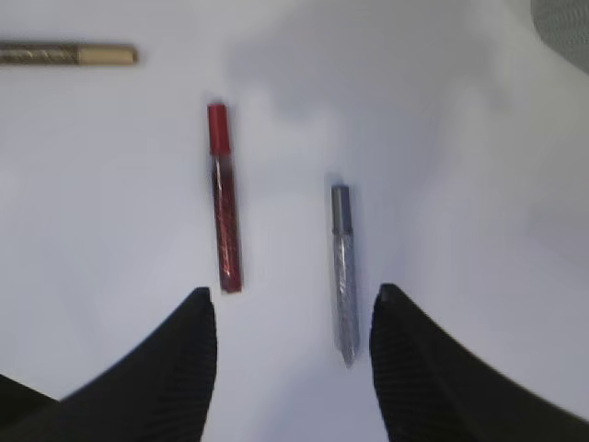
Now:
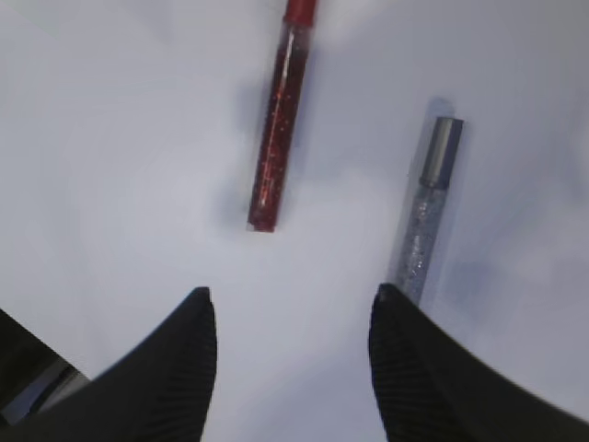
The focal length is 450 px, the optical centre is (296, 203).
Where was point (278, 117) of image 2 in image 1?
[223, 215]
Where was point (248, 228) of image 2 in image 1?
[222, 293]
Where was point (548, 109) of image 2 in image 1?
[403, 162]
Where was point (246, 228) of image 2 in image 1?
[221, 294]
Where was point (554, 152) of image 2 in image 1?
[417, 189]
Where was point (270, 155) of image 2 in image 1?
[224, 241]
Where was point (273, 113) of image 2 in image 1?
[219, 214]
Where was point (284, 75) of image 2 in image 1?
[220, 189]
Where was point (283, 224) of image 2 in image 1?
[247, 286]
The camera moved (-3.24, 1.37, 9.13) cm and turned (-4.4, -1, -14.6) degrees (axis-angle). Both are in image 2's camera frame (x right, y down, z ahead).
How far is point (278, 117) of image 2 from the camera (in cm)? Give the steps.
In image 1: (223, 215)
Lens distortion: small
Without the rotation = (223, 215) rotated by (4.4, 1, 14.6) degrees = (235, 163)
Disparity in y = 163 - 117 = 46 px
Pixels from centre = 163 - 203 = -40 px
Depth = (focal length * move down - pixels from centre * move ahead) / disparity = (450 * 1.37 - (-40) * 9.13) / 46 = (616.5 - (-365.2)) / 46 = 981.7 / 46 = 21.3 cm
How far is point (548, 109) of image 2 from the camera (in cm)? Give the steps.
In image 1: (403, 162)
Lens distortion: small
Without the rotation = (403, 162) rotated by (4.4, 1, 14.6) degrees = (423, 157)
Disparity in x = 423 - 548 = -125 px
Pixels from centre = 423 - 296 = 127 px
Depth = (focal length * move right - pixels from centre * move ahead) / disparity = (450 * (-3.24) - 127 * 9.13) / (-125) = (-1458 - 1159.51) / (-125) = -2617.51 / (-125) = 20.9 cm
